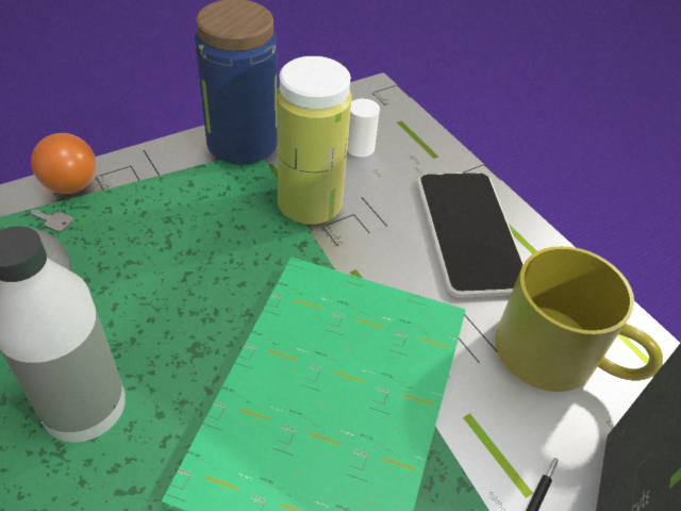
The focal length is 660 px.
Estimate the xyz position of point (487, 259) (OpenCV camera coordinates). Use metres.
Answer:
(0.134, 0.003, 0.599)

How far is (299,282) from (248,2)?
266 mm

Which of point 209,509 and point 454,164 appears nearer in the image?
point 209,509

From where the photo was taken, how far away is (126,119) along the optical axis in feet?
6.938

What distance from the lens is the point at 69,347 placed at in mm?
393

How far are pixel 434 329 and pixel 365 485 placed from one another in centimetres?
14.6

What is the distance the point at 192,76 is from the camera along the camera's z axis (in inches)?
90.60

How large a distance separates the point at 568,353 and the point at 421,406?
0.374ft

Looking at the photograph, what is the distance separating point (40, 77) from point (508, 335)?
85.82 inches

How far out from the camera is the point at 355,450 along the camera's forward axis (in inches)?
18.24

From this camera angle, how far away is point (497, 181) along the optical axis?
0.685 m

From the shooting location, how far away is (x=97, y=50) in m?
2.371

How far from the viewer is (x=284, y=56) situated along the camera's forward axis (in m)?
2.421

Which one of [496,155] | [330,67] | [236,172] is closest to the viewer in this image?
[330,67]

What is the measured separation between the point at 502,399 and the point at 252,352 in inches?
7.80

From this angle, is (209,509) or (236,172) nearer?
(209,509)

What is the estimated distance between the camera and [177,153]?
0.682 meters

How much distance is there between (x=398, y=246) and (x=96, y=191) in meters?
0.297

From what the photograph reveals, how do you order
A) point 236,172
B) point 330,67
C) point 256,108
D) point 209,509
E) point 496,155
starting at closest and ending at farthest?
point 209,509, point 330,67, point 256,108, point 236,172, point 496,155

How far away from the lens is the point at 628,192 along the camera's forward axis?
2.032 metres

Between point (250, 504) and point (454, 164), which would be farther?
point (454, 164)

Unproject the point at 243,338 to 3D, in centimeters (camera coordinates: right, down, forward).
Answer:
(-7.9, 6.7, 53.4)

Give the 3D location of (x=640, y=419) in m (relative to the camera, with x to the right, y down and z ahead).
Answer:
(0.196, 0.107, 0.429)
